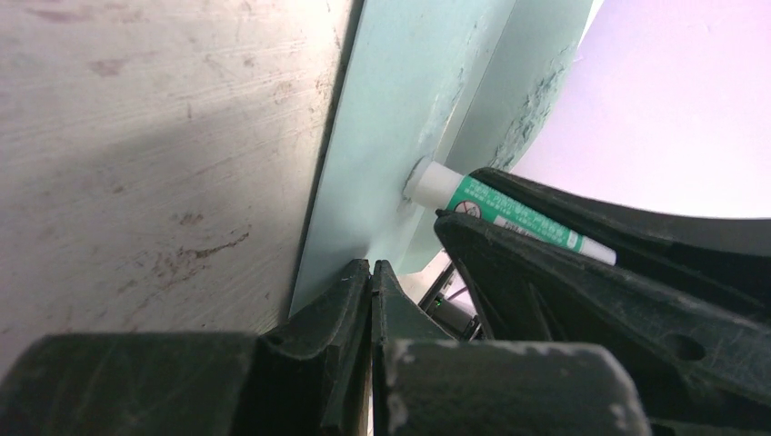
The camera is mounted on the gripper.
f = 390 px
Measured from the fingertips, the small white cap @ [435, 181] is 4.1 cm away.
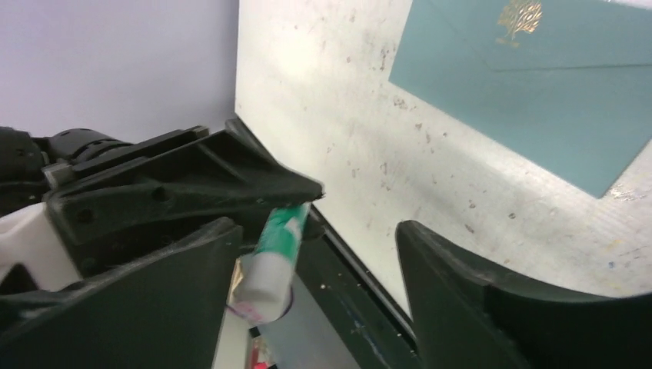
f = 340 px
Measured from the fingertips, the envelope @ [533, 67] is 21.3 cm away.
